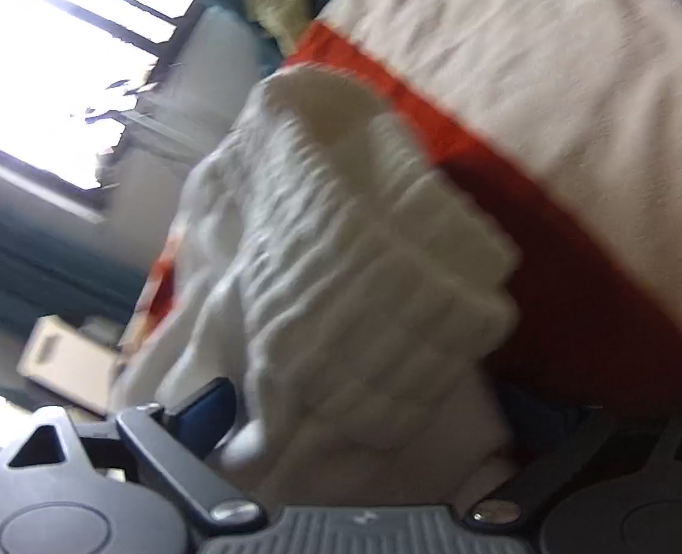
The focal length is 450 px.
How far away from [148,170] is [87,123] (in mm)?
509

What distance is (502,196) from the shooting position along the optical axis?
0.185 m

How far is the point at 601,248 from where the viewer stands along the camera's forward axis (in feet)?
0.444

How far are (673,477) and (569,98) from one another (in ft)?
0.559

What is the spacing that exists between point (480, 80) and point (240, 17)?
1.494 meters

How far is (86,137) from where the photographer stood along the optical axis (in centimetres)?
174.3

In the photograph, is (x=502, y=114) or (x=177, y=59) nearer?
(x=502, y=114)

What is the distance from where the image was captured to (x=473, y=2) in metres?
0.291

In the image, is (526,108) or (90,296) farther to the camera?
(90,296)

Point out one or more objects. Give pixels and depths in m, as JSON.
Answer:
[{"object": "bed cover", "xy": [631, 115], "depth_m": 0.139}]

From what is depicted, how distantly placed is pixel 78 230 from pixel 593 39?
212.3cm

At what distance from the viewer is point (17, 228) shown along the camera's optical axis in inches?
64.61

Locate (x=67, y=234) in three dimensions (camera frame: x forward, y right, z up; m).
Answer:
(1.799, -1.279, 0.194)

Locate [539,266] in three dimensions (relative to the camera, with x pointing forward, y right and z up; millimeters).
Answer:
(156, 74, 4)

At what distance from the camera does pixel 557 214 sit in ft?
0.513

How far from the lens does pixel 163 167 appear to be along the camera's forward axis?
1757 millimetres

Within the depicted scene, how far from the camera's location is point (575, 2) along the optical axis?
0.191 meters

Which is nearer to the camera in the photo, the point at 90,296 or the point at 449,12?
the point at 449,12
